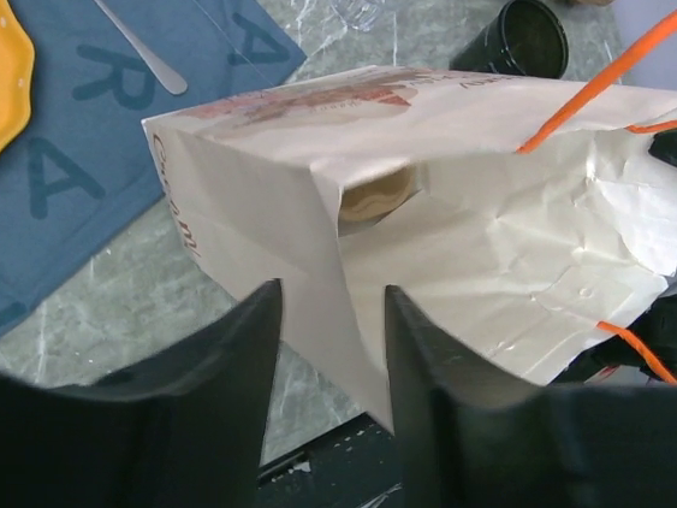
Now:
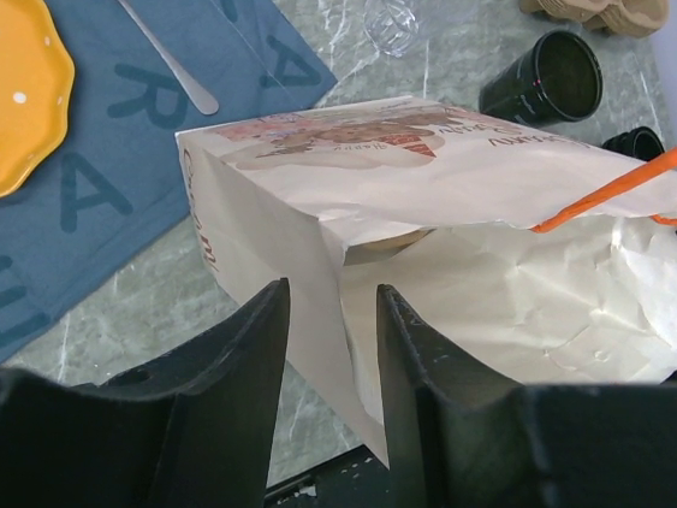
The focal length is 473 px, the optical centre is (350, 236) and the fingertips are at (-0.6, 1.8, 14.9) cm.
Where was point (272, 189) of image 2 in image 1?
[255, 151]
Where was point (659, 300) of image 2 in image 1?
[637, 226]
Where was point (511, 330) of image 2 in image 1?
[497, 280]
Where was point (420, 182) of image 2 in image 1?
[400, 127]
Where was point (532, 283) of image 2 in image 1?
[513, 233]
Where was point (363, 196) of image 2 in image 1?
[348, 145]
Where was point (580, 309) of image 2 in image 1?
[562, 251]
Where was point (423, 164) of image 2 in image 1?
[401, 112]
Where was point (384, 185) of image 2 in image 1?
[366, 135]
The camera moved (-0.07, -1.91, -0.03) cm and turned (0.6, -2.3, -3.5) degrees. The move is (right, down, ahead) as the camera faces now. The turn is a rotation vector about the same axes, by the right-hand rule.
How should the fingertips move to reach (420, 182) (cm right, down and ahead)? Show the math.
Match in image 1: (400, 127)
Lens distortion: small
With the camera's turn undone = (400, 127) rotated by (-0.6, 2.3, 3.5) degrees = (426, 135)
Shift in y = 135 - 182 = -47 px
Pixels from centre = 135 - 236 = -101 px
Depth = (focal length * move down - pixels from centre * move ahead) / shift = (473 * (-1.91) - (-101) * (-0.03)) / (-47) = (-903.43 - 3.03) / (-47) = -906.46 / (-47) = 19.3 cm
Right of the camera = (x - centre x) * depth / focal length = (420 - 350) * 19.3 / 473 = 2.9 cm
Down from the camera = (y - centre y) * depth / focal length = (182 - 236) * 19.3 / 473 = -2.2 cm
Offset = (right, down, depth) - fingertips = (2.9, -2.2, 19.3) - (-0.6, 1.8, 14.9) = (3.5, -4.0, 4.4) cm
Would closing now pinch that exact spot? no
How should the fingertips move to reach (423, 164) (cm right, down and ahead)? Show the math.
Match in image 1: (401, 112)
Lens distortion: small
With the camera's turn undone = (401, 112) rotated by (-0.6, 2.3, 3.5) degrees = (427, 121)
Shift in y = 121 - 164 = -43 px
Pixels from centre = 121 - 236 = -115 px
Depth = (focal length * move down - pixels from centre * move ahead) / shift = (473 * (-1.91) - (-115) * (-0.03)) / (-43) = (-903.43 - 3.45) / (-43) = -906.88 / (-43) = 21.1 cm
Right of the camera = (x - centre x) * depth / focal length = (423 - 350) * 21.1 / 473 = 3.3 cm
Down from the camera = (y - centre y) * depth / focal length = (164 - 236) * 21.1 / 473 = -3.2 cm
Offset = (right, down, depth) - fingertips = (3.3, -3.2, 21.1) - (-0.6, 1.8, 14.9) = (3.9, -5.0, 6.2) cm
Would closing now pinch that exact spot? no
